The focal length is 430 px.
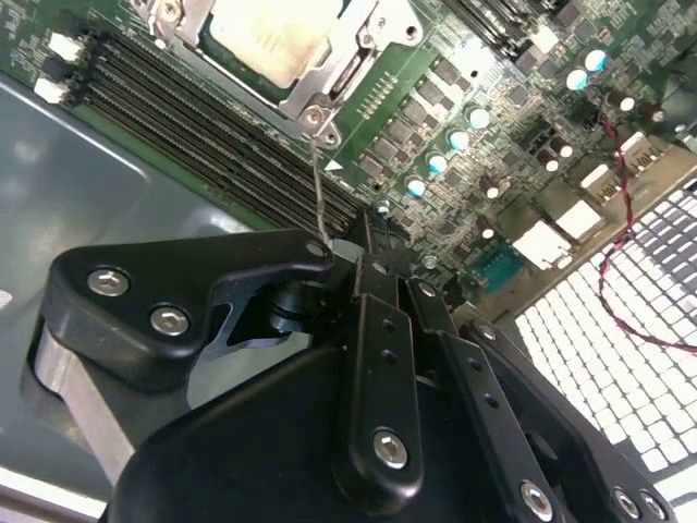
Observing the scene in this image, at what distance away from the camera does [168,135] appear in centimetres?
19.9

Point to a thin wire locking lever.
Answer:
(319,180)

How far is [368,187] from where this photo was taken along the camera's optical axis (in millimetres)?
212

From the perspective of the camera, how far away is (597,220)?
0.188 meters

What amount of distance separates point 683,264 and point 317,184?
0.489 feet

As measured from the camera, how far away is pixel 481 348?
10.9cm

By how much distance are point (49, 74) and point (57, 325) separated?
0.153 meters

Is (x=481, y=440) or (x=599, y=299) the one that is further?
(x=599, y=299)

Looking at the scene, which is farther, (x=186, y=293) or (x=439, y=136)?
(x=439, y=136)

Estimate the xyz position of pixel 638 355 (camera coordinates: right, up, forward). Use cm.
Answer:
(10.1, -3.3, 14.8)

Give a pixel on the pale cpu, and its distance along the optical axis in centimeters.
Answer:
(270, 38), 17.1 centimeters

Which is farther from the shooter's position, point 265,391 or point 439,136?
point 439,136

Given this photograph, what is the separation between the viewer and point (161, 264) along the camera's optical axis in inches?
3.16

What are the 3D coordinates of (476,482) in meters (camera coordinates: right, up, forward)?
(0.021, -0.036, 0.069)

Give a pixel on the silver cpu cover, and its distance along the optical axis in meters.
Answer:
[359, 49], 0.176 meters

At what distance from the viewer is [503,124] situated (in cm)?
19.4

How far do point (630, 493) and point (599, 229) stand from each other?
0.138 m

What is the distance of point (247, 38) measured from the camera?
0.171 meters

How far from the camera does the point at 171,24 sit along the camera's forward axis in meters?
0.171
